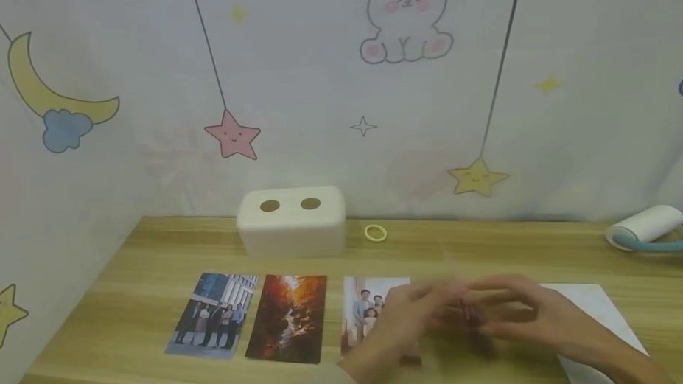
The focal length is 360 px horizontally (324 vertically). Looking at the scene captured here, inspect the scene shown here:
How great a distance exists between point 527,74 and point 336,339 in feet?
1.52

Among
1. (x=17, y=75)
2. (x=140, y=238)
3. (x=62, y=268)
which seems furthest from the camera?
(x=140, y=238)

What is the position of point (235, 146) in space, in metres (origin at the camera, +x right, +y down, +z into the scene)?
(-0.181, -0.085, 0.594)

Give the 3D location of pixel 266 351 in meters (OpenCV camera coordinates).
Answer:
(-0.102, 0.240, 0.478)

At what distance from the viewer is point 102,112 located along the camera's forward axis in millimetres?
570

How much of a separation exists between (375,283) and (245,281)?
8.32 inches

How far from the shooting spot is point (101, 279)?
57.9 centimetres

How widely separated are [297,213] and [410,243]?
20.2 centimetres

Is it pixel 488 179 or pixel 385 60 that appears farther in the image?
pixel 488 179

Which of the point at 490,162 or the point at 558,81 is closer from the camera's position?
the point at 558,81

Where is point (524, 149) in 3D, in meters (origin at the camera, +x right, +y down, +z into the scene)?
(0.268, -0.070, 0.573)

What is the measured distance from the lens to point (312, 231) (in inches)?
23.35

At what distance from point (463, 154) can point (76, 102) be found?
2.099 ft

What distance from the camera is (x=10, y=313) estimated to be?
17.22 inches

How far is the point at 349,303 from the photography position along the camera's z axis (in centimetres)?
54.2

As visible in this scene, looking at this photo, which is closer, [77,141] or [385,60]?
[385,60]

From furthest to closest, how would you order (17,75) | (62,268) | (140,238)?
(140,238), (62,268), (17,75)

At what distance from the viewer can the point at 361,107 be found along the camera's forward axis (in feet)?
1.82

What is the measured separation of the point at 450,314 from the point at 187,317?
381 mm

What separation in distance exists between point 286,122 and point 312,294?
30.3 cm

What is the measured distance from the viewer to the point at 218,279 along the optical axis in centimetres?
58.4

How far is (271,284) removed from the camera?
1.880ft

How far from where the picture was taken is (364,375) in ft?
1.25
